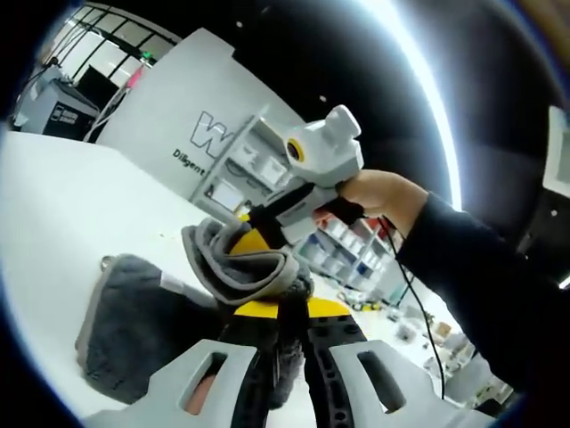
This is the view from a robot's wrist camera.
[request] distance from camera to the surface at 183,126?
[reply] Estimated at 2.046 m.
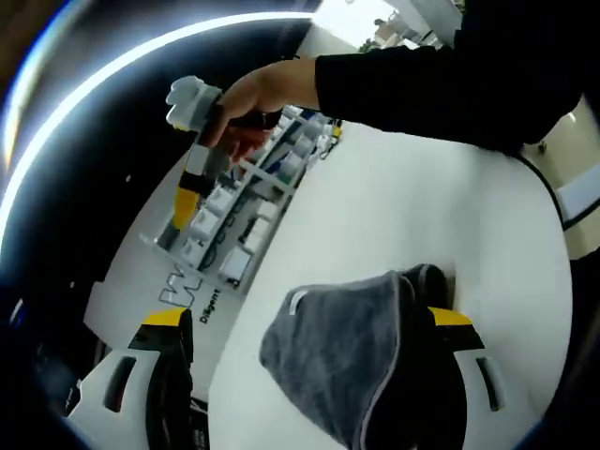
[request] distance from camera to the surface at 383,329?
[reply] Estimated at 0.154 m.
